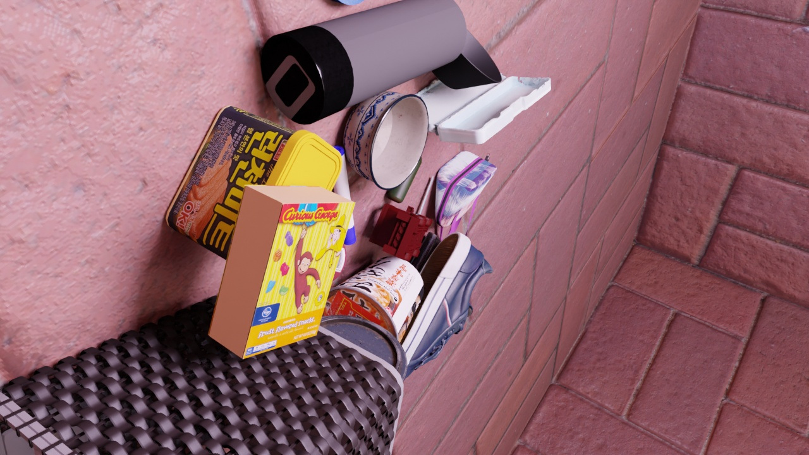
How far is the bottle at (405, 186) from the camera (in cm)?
80.8
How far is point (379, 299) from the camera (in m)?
0.738
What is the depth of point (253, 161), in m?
0.479
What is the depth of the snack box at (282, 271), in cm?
47.2
